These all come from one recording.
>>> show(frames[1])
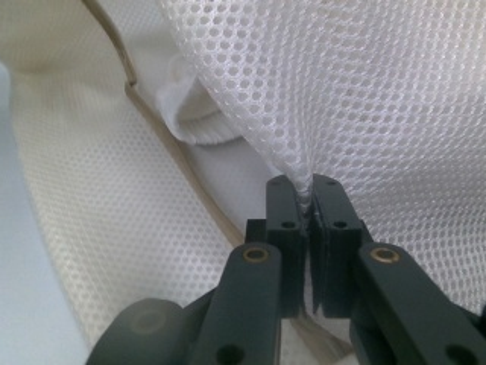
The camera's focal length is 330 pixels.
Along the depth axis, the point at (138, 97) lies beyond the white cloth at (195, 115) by 3.2 centimeters.
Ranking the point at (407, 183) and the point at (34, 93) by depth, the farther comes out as the point at (34, 93).
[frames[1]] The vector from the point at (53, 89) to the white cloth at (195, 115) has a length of 11.5 centimeters.
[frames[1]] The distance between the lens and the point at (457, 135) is 11.3 centimeters.
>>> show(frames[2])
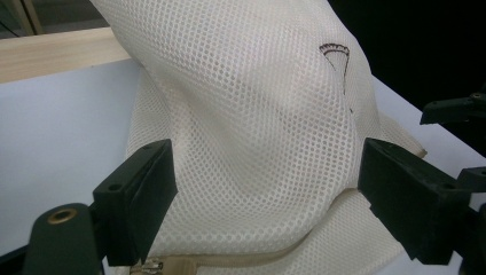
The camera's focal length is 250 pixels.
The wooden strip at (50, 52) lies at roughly 28.1 centimeters from the camera.
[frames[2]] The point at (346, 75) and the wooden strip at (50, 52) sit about 32.3 centimeters from each other.
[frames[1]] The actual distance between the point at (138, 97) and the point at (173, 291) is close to 13.4 centimeters.
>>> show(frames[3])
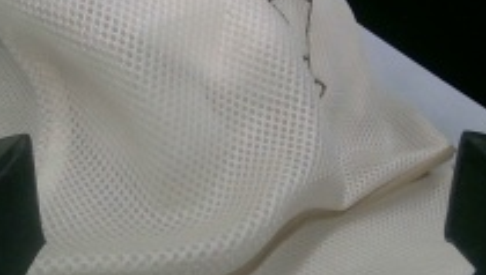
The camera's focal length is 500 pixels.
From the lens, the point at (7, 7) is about 24.6 centimeters away.
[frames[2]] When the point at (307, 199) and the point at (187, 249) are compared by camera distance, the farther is the point at (307, 199).
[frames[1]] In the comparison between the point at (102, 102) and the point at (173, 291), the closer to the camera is the point at (173, 291).
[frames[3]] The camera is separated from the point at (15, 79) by 31.4 centimeters.
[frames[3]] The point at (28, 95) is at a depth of 30.8 centimeters.
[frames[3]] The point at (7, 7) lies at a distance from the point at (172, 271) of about 16.0 centimeters.
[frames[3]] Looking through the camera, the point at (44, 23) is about 23.9 centimeters away.
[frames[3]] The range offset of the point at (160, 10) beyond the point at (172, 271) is 4.7 centimeters.
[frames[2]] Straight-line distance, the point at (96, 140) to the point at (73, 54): 13.4 centimeters.
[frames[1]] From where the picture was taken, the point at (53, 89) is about 23.8 centimeters away.
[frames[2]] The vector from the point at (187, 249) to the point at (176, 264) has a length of 0.9 centimeters.
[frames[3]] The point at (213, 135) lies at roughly 23.7 centimeters from the camera.
